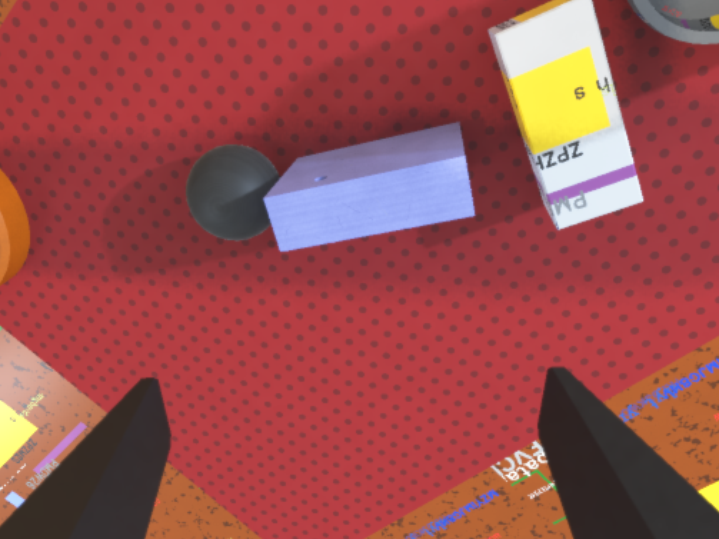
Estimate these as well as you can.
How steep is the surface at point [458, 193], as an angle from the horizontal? 0°
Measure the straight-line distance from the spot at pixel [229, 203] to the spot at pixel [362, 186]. 6.3 centimetres
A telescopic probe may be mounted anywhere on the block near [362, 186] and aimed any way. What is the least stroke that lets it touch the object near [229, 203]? 0.6 centimetres
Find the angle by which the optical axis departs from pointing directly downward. 26°
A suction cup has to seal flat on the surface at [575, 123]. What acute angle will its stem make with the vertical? 0°
